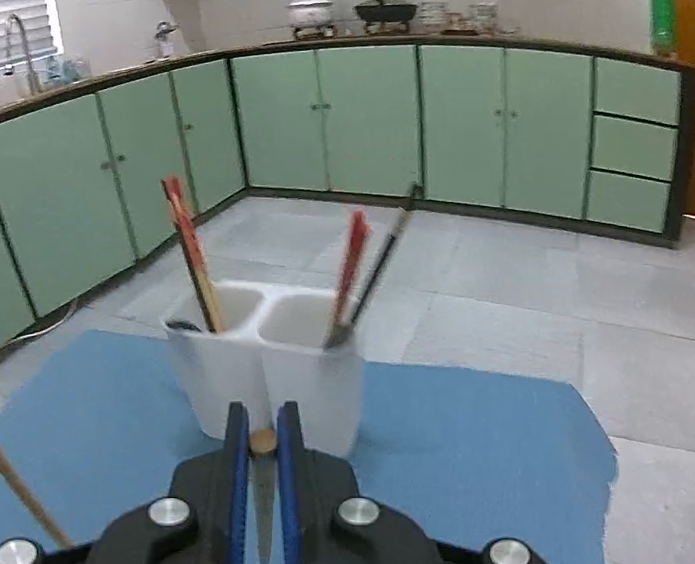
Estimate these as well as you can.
Which is at less depth: the spot at pixel [521, 291] or the spot at pixel [188, 21]?
The spot at pixel [521, 291]

Find the distance between the spot at pixel [188, 384] and the camera. A rough figure will do.
~0.4 m

Which is closest to the camera between the spot at pixel [562, 113] and the spot at pixel [541, 499]?
The spot at pixel [541, 499]

How far back from the lens is the spot at pixel [489, 307]? A rough figure will do.
~1.5 m

Estimate the distance from the camera to the spot at pixel [629, 288]. A rough figure will do.
~1.5 m

